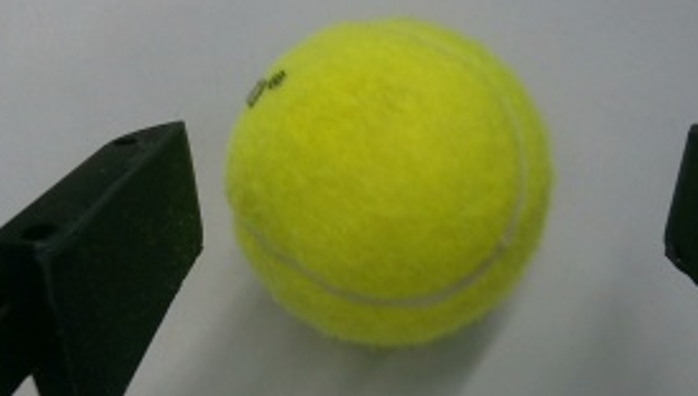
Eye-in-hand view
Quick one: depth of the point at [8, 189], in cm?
14.8
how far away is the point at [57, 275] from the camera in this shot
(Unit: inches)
2.6
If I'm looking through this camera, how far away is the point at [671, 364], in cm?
13.5
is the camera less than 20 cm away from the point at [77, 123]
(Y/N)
Y
